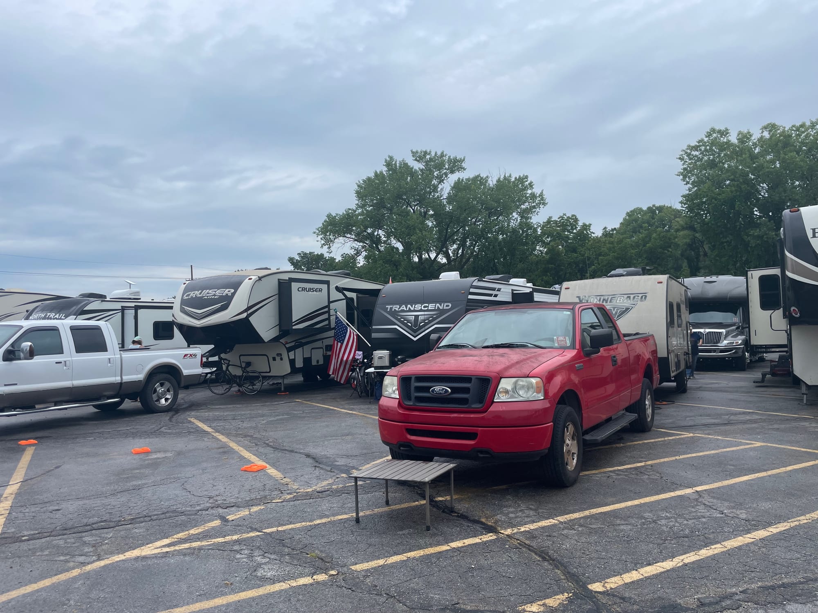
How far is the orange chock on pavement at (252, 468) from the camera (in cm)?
762.9
